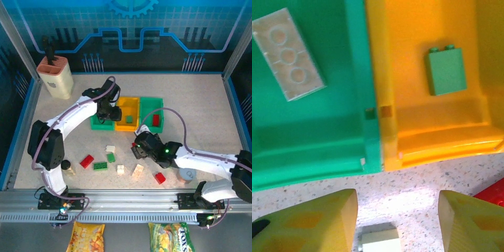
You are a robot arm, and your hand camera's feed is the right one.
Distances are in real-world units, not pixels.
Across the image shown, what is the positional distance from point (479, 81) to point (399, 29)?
3.69 inches

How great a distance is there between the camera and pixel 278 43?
0.164m

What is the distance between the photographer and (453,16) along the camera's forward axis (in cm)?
18.8

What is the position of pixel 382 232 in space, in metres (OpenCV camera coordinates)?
(0.005, 0.114, 0.217)

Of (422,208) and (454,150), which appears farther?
(422,208)

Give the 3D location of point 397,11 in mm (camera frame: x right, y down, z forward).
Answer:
(18, -104, 184)

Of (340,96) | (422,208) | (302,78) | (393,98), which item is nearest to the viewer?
(393,98)

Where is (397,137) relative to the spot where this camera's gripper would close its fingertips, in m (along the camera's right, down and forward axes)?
(0.003, -0.027, 0.034)

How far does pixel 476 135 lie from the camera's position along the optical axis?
0.564 ft

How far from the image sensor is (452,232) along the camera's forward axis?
7.0 centimetres

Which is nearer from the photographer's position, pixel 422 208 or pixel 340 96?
pixel 340 96

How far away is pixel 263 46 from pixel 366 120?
0.107 m

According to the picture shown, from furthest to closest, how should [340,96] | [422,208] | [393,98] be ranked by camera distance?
[422,208], [340,96], [393,98]

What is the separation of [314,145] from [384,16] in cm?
13.0

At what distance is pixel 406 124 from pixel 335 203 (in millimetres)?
133

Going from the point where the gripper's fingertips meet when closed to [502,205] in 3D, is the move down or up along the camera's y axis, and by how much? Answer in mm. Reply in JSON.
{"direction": "down", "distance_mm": 49}

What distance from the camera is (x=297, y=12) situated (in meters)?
0.180

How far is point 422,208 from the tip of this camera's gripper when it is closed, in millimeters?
145

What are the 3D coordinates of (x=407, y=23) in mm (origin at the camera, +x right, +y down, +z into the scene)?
(28, -95, 187)

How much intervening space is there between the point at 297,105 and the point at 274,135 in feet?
0.115

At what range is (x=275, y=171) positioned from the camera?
16.0 centimetres

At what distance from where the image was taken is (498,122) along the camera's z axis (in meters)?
0.178

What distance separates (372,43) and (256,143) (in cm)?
14.6

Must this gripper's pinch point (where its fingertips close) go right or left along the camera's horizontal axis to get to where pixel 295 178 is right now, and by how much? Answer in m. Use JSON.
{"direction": "left", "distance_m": 0.076}

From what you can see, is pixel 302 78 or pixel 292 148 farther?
pixel 292 148

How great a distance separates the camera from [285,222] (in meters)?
0.066

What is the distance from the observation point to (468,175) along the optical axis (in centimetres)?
21.8
